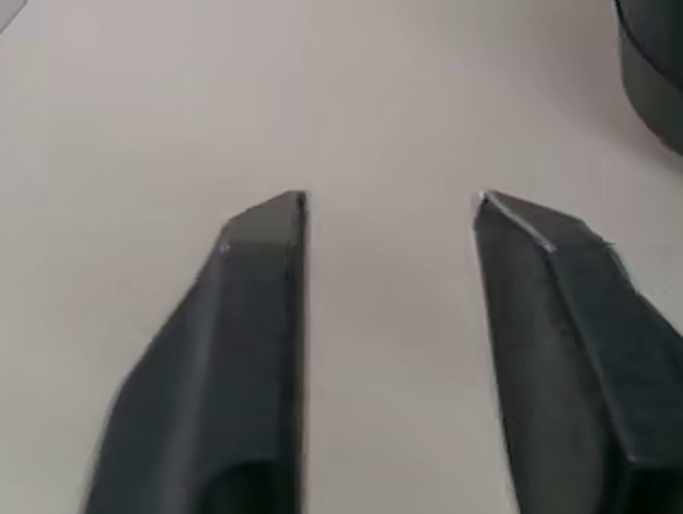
Ranking the spot at pixel (269, 243) and the spot at pixel (547, 129) by depth, the farther comes out as the spot at pixel (547, 129).
Of the pair the spot at pixel (564, 222) and the spot at pixel (679, 33), the one farther out is the spot at pixel (679, 33).
The spot at pixel (532, 426) sits 7.6 cm from the camera.
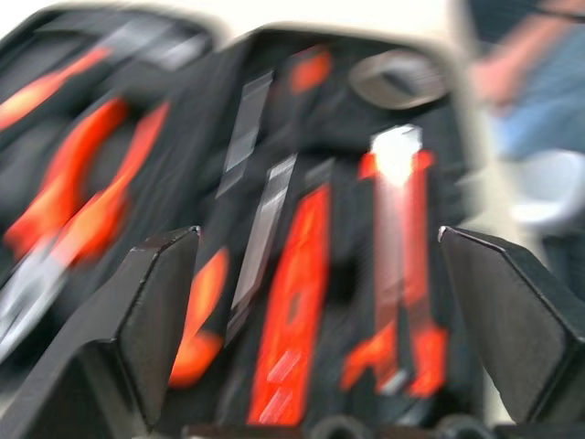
Ranking the spot at pixel (312, 134) and the spot at pixel (316, 283) by depth, the farther comes out as the spot at pixel (312, 134).
Of the pair the spot at pixel (395, 107) and the spot at pixel (122, 293), the one farther out is the spot at pixel (395, 107).
The spot at pixel (544, 168) sits 37.8 cm from the camera.
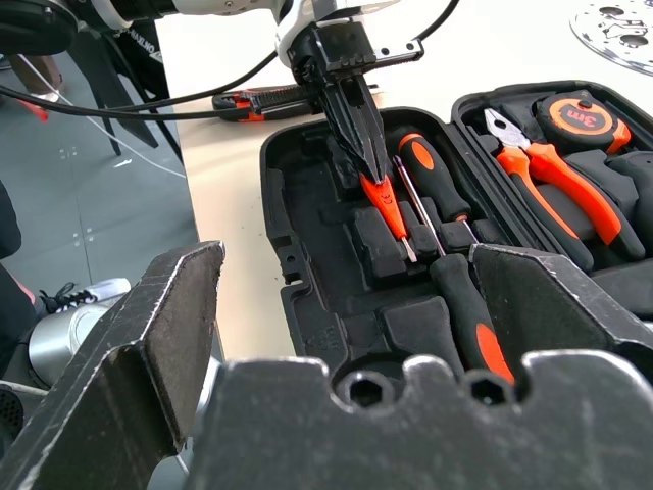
Ranking the spot at pixel (82, 279) and the spot at pixel (510, 280) by depth, the farther comes out as the spot at pixel (82, 279).
Of the pair the spot at pixel (303, 248) and the spot at pixel (576, 92), the one farther out is the spot at pixel (576, 92).
The spot at pixel (183, 289) sits 7.4 cm from the camera.
